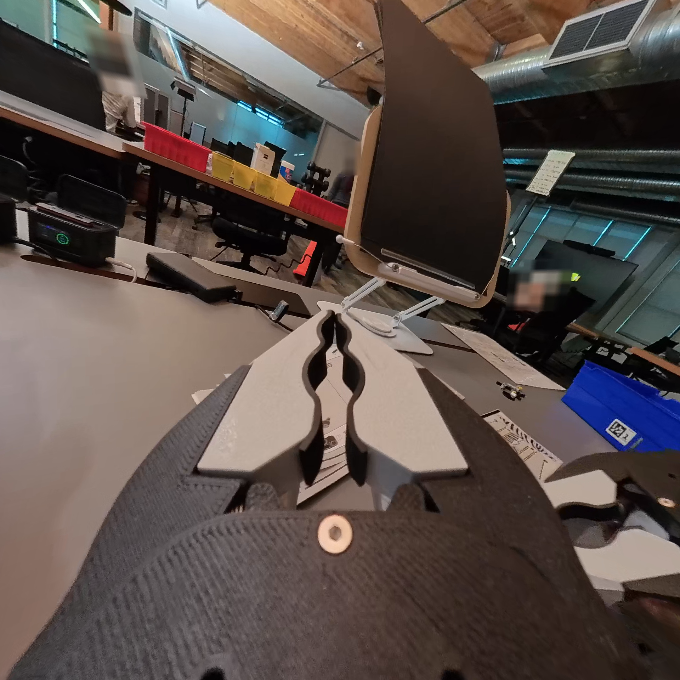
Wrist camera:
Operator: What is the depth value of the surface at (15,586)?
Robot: 0.122 m
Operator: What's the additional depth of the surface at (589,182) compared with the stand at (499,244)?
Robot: 4.263 m
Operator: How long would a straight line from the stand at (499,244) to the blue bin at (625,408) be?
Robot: 0.378 m
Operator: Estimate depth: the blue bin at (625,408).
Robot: 0.522 m
